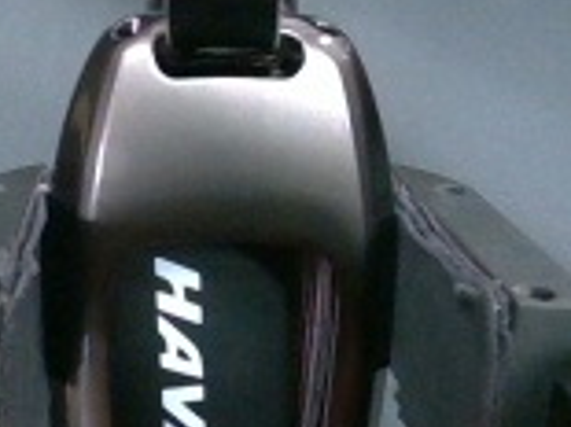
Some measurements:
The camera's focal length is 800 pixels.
Q: Range to the spot at pixel 57,395?
(A) 9 centimetres
(B) 4 centimetres
A: (A) 9 centimetres
Q: Which one is closer to the lens, the spot at pixel 488,351 or the spot at pixel 101,12, in this image?
(A) the spot at pixel 488,351
(B) the spot at pixel 101,12
A: (A) the spot at pixel 488,351
Q: Work out how far the spot at pixel 101,12 is from the spot at pixel 208,369.
(A) 23 centimetres
(B) 8 centimetres
(C) 13 centimetres
A: (B) 8 centimetres
Q: Camera distance of the spot at pixel 123,362?
(A) 4 centimetres
(B) 9 centimetres
A: (B) 9 centimetres
Q: How far is the spot at pixel 174,215 from me, looking through this camera?
(A) 5 centimetres
(B) 8 centimetres
A: (B) 8 centimetres
